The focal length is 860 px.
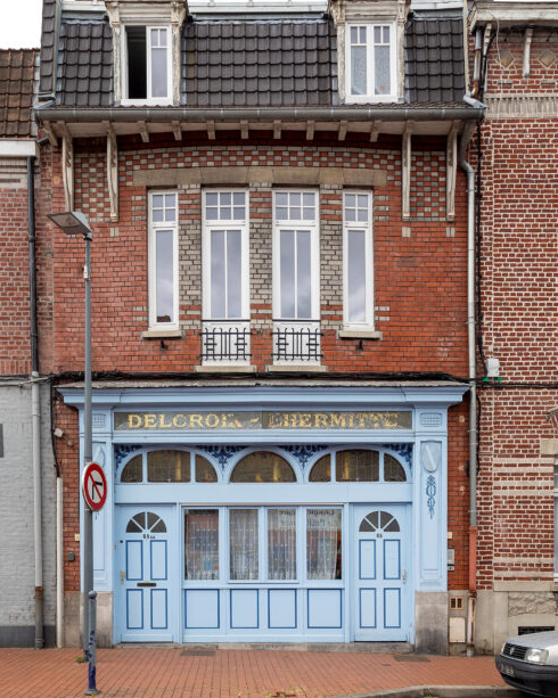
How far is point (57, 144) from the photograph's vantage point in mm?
12729

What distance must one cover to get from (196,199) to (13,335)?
11.3 ft

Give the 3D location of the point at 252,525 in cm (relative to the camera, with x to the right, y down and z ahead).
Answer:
(-40, 263, 1297)

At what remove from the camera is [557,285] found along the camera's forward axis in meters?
12.9

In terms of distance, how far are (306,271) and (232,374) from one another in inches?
76.3

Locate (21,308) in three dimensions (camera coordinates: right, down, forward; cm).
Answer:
(-390, -62, 1297)

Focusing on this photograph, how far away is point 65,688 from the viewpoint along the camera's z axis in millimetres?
10305

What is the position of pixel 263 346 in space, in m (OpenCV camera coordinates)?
(-0.23, -0.04, 12.62)

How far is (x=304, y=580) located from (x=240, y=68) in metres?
7.63

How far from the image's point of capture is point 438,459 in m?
12.7

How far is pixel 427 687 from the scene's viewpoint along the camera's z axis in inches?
416

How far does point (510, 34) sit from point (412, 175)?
98.8 inches

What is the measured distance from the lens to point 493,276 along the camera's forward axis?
42.0ft

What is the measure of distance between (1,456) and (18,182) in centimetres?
412

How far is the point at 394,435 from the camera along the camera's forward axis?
1272cm

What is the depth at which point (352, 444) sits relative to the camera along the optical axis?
12.9 m

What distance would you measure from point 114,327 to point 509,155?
252 inches

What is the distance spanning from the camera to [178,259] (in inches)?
502
